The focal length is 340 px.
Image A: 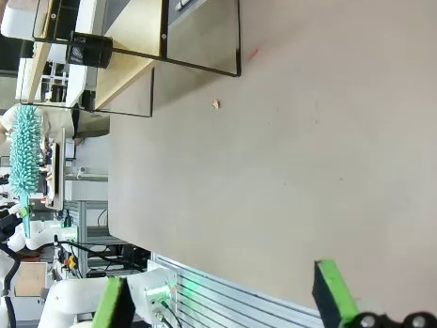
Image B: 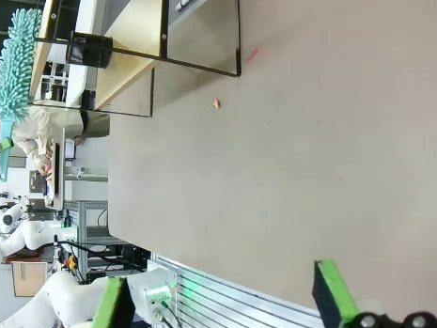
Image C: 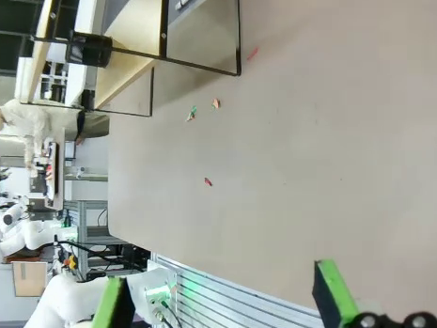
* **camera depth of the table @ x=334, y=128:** 43.0 centimetres
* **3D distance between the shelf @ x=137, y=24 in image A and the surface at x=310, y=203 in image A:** 45.2 centimetres
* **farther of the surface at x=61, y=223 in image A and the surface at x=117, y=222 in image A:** the surface at x=61, y=223 in image A
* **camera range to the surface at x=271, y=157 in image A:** 52.8 centimetres
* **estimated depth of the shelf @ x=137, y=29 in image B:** 59.3 centimetres
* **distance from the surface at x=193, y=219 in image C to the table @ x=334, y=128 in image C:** 38.7 centimetres
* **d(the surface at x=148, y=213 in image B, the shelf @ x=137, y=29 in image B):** 50.6 centimetres
